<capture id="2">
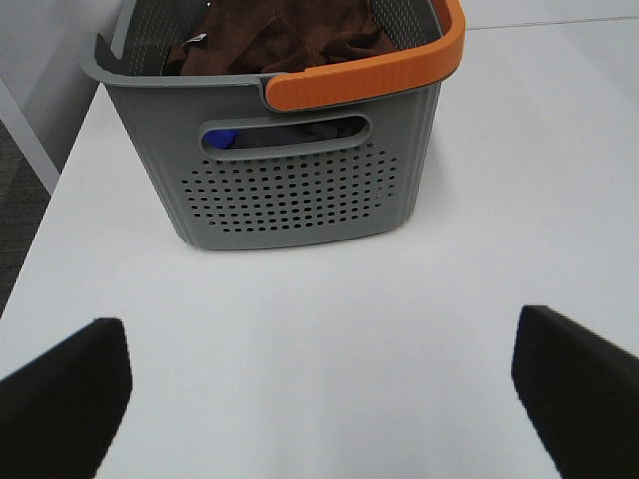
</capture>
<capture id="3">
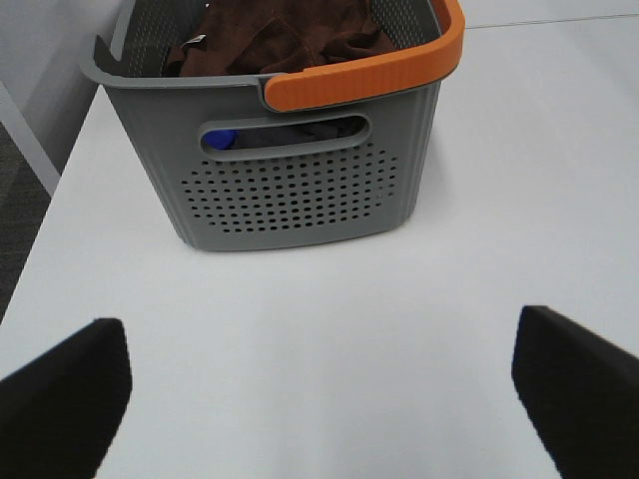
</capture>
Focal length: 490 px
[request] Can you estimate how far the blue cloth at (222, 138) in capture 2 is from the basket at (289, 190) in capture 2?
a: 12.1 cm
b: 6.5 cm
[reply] b
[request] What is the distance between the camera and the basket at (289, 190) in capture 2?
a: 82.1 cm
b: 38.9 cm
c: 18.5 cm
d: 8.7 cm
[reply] b
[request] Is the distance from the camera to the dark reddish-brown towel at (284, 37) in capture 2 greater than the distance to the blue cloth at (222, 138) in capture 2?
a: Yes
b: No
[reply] a
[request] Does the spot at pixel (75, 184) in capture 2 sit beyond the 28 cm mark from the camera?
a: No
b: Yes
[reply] b
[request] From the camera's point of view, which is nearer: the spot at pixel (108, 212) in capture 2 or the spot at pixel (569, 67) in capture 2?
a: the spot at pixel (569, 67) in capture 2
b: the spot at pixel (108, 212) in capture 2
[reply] b
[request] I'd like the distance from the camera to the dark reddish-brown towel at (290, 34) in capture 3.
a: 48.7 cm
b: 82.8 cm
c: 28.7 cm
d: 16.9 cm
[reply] a
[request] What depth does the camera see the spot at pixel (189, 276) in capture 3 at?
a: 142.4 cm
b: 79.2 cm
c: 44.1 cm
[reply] c
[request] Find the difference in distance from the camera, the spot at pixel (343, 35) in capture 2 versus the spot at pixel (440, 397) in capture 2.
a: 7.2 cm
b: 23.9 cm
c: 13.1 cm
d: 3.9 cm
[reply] c
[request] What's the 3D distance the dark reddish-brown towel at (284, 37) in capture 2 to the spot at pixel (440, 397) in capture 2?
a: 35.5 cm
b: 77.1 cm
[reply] a
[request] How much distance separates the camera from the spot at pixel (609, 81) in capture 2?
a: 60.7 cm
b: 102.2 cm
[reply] a
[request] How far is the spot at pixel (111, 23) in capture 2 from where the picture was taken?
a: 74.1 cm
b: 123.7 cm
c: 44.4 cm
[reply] a
